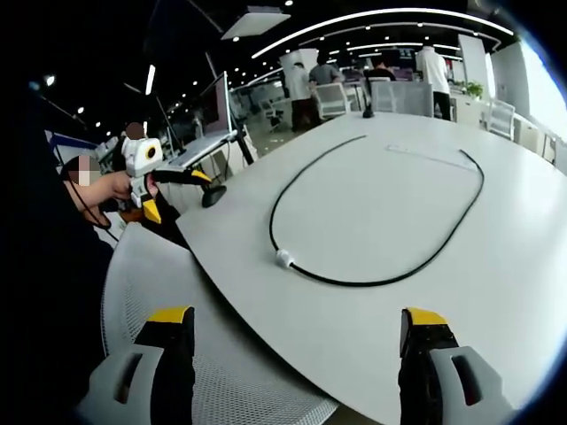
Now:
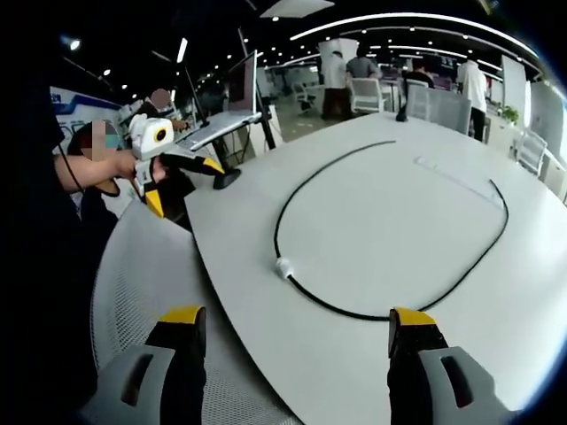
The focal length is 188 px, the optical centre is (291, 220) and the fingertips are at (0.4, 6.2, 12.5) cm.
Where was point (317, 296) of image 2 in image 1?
[321, 275]
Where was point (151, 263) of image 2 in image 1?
[155, 275]
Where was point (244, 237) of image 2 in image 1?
[240, 240]
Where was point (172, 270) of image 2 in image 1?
[175, 280]
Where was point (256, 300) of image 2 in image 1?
[263, 292]
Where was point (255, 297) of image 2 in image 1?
[262, 289]
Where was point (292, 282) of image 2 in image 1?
[295, 268]
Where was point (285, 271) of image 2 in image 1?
[287, 260]
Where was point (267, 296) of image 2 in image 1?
[271, 286]
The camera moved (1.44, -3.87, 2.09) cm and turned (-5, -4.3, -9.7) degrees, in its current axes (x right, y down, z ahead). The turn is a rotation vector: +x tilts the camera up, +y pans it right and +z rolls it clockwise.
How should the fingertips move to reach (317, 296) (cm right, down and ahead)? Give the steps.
Match in image 1: (321, 275)
Lens distortion: too large to triangulate
Estimated depth ≈ 23.5 cm
Right of the camera ≈ 3.5 cm
Down from the camera ≈ 10.2 cm
From the fingertips = (right, down, depth) − fingertips = (3.5, 10.2, 23.5) − (0.4, 6.2, 12.5) = (3.1, 4.0, 11.0) cm
Between the fingers? no
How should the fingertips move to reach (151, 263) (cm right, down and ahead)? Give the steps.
Match in image 1: (155, 275)
Lens distortion: too large to triangulate
Estimated depth ≈ 24.4 cm
Right of the camera ≈ -23.2 cm
Down from the camera ≈ 7.2 cm
From the fingertips = (right, down, depth) − fingertips = (-23.2, 7.2, 24.4) − (0.4, 6.2, 12.5) = (-23.6, 1.0, 11.9) cm
Between the fingers? no
